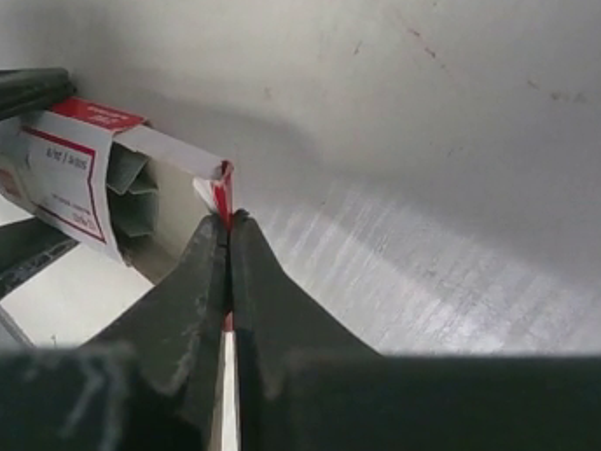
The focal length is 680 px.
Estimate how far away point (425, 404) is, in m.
0.033
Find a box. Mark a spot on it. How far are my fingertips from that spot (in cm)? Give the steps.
Where the fingertips would meet: at (230, 230), depth ≈ 14.9 cm
Box: at (112, 180), depth ≈ 16.8 cm
Forward = object depth − fingertip depth = 16.8 − 14.9 = 1.9 cm
Right of the fingertips ≈ -2.9 cm
Down from the fingertips ≈ -1.0 cm
Straight-line distance = √(forward² + right² + down²) = √(1.9² + (-2.9)² + (-1.0)²) = 3.6 cm
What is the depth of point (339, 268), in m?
0.159
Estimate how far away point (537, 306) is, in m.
0.129
